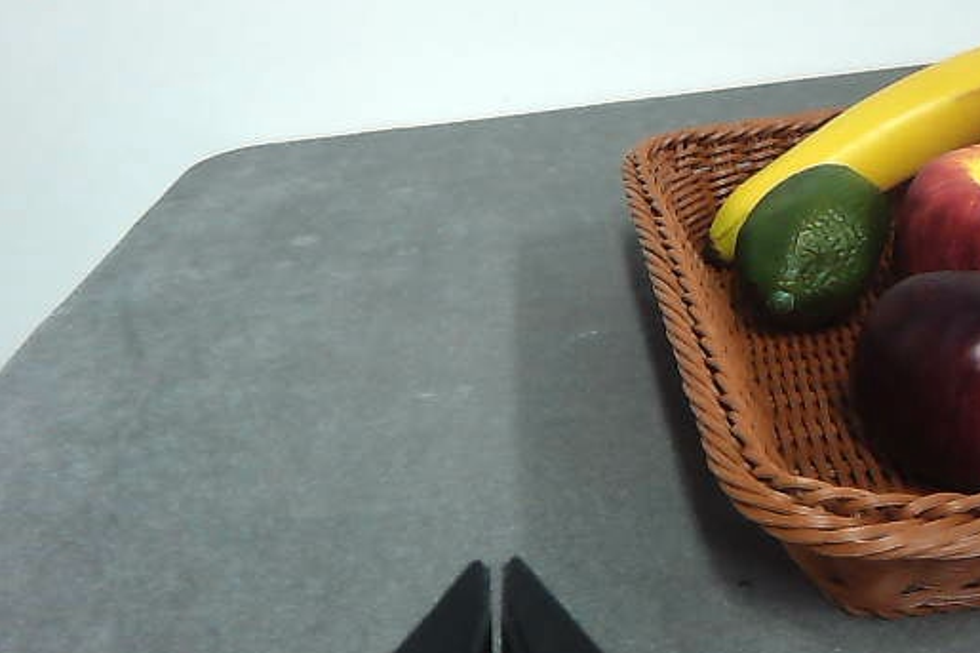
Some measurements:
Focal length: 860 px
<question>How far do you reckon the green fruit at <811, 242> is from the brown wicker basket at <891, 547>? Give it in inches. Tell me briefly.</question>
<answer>About 6.5 inches apart.</answer>
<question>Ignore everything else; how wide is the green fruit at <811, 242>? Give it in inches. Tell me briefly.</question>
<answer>Probably around 2.1 inches.</answer>
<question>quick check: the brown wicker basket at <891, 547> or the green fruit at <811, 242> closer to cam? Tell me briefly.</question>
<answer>Closer: the brown wicker basket</answer>
